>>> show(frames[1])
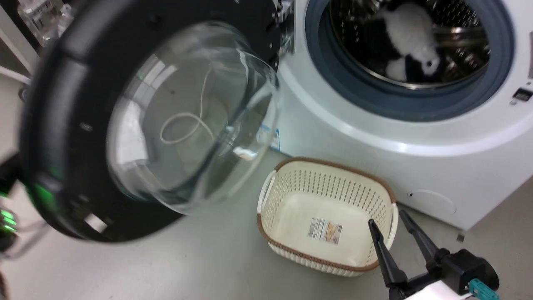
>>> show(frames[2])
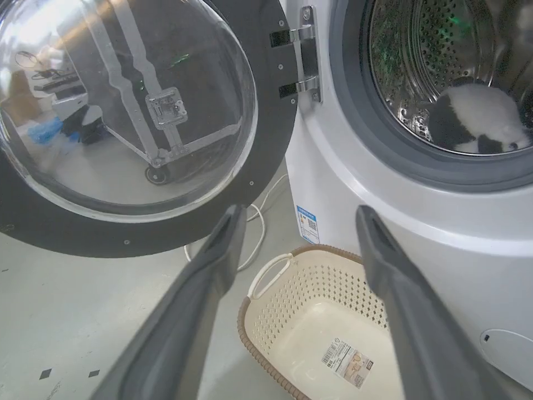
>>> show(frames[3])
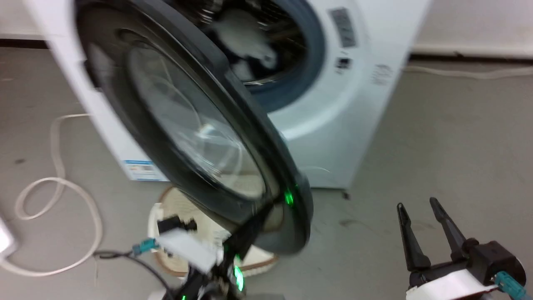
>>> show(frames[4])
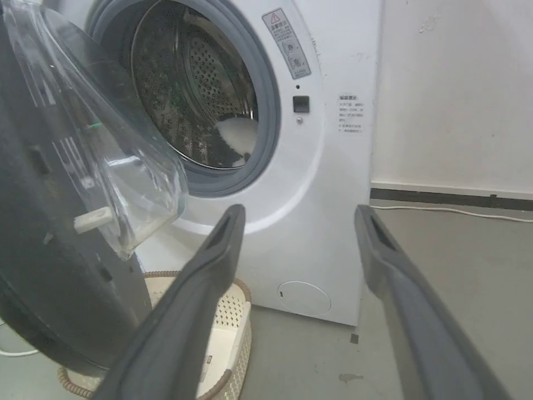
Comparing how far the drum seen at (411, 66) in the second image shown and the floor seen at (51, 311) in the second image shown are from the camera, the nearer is the drum.
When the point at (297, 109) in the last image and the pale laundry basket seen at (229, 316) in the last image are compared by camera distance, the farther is the pale laundry basket seen at (229, 316) in the last image.
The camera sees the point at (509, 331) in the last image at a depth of 50.3 centimeters.
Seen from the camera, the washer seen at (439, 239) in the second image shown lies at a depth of 36.9 centimeters.
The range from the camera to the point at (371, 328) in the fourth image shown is 57.1 centimeters.
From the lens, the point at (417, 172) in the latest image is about 85.0 centimeters away.
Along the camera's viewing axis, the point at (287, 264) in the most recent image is 51.5 centimeters out.
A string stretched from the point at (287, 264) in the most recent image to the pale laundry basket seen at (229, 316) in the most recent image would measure 19.7 centimeters.
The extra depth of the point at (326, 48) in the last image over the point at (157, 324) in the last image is 23.2 centimeters.
